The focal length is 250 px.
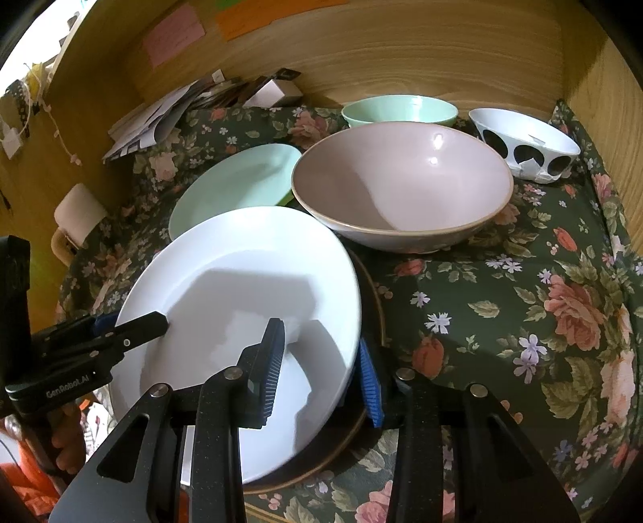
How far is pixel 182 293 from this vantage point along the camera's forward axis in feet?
0.568

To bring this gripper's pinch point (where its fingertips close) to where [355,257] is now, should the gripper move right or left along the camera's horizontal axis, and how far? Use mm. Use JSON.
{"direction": "right", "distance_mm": 23}

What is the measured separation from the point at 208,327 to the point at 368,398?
113mm

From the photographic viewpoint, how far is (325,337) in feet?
0.365

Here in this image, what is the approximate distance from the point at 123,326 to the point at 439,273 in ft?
0.699

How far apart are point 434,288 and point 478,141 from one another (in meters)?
0.127

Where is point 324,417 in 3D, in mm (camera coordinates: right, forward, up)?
(3, 84, -59)

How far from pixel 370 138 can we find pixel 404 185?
5.3 cm

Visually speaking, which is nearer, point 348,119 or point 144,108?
point 348,119

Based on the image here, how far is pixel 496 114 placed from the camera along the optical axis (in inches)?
8.24

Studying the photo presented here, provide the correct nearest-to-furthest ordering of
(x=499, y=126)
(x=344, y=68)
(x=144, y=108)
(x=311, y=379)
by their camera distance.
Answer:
(x=311, y=379), (x=499, y=126), (x=344, y=68), (x=144, y=108)

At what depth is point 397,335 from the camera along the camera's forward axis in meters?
0.130

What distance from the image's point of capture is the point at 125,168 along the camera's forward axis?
1.171ft

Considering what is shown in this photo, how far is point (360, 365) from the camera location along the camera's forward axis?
0.320 feet

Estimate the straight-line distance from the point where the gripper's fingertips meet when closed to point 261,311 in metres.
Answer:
0.037

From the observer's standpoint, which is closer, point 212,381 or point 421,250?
point 212,381

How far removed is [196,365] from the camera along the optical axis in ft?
0.432

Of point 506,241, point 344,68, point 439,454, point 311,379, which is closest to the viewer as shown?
point 439,454

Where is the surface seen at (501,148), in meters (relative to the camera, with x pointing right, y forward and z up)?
(0.179, 0.169, 0.113)

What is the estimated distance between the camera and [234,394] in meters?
0.068

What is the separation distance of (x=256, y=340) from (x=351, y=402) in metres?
0.062

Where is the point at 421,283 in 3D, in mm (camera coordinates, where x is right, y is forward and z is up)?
(66, 145, -11)

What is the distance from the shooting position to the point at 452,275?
0.142 meters

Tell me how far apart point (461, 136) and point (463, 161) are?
2.4 centimetres

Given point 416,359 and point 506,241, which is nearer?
point 416,359

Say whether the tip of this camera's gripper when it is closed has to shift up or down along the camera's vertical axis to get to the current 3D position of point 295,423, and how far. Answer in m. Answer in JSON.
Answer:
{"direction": "down", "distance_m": 0.029}

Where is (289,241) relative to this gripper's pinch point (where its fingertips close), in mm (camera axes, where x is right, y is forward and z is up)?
(-17, 26, 52)
